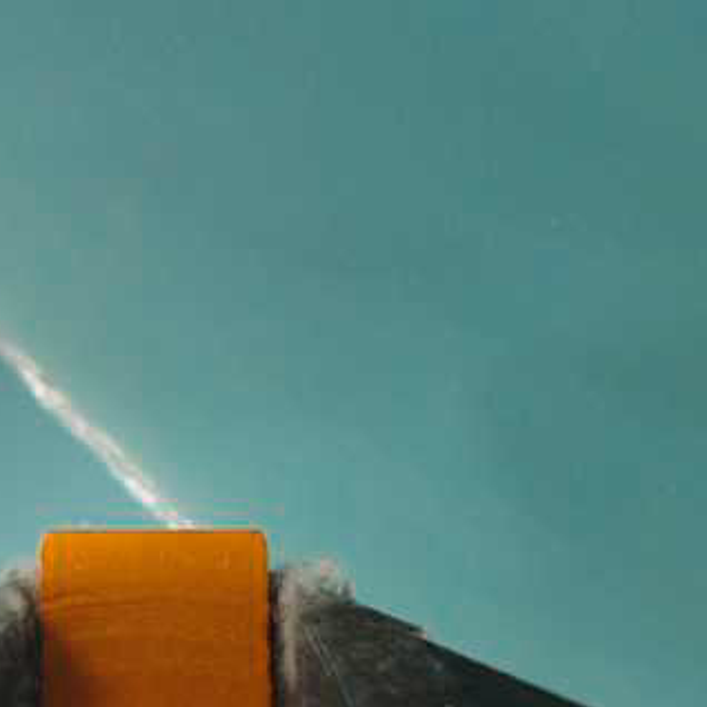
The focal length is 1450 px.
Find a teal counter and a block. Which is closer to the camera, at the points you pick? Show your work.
Teal counter: at (534, 267), depth: about 31.7 cm
Block: at (158, 641), depth: about 14.1 cm
Depths: 14.1 < 31.7
Closer to the camera: block
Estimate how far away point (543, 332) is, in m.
0.32
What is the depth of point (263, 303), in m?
0.33
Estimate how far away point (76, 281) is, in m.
0.34
